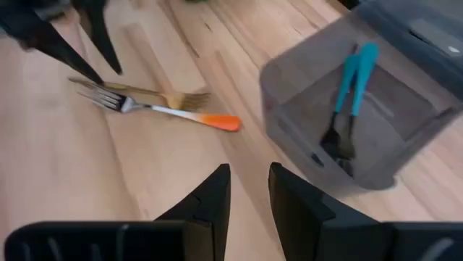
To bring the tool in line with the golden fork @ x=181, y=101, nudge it left.
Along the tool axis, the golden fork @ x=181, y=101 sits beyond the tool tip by 19.8 cm.
